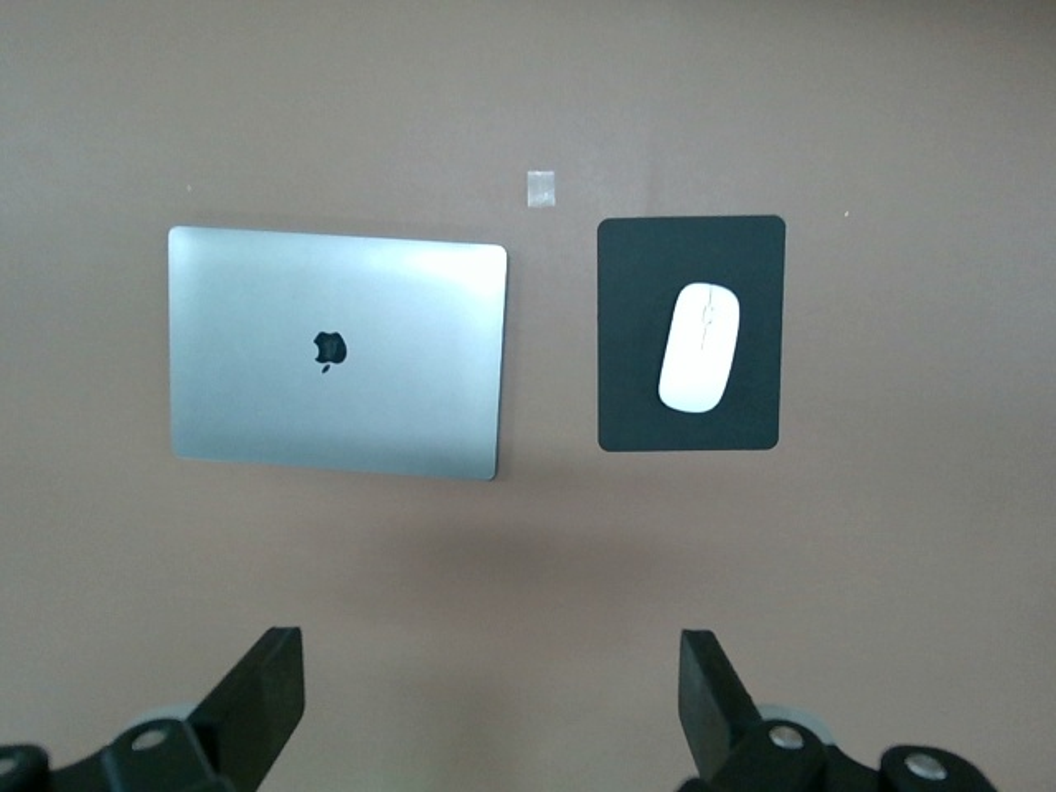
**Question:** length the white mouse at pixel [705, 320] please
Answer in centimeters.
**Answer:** 11.4

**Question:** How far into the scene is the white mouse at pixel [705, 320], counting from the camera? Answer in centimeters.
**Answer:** 56.5

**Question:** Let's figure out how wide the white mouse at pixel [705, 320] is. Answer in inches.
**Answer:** 2.4

